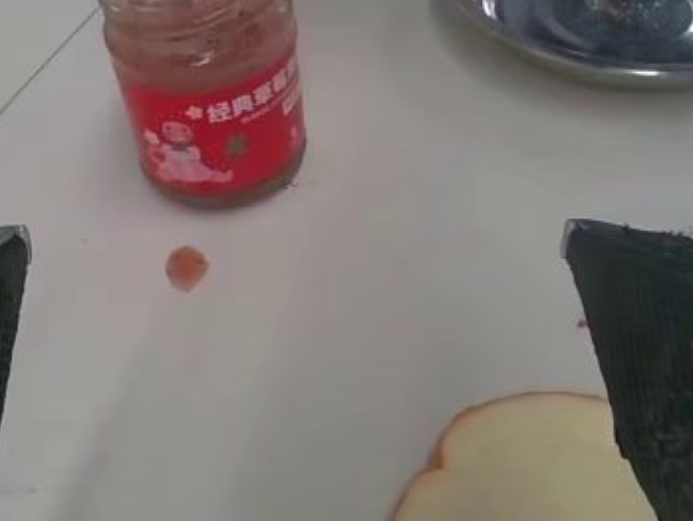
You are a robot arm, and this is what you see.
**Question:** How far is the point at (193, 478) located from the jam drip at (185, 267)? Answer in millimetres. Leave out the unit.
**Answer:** 69

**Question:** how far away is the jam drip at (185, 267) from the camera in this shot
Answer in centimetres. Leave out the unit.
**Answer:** 24.4

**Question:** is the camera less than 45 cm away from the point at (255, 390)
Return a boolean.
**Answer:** True

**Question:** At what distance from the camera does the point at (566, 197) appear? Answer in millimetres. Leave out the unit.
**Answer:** 258

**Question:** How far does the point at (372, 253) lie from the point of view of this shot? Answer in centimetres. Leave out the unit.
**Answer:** 24.6

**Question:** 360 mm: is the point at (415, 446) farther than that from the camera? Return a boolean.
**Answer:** False

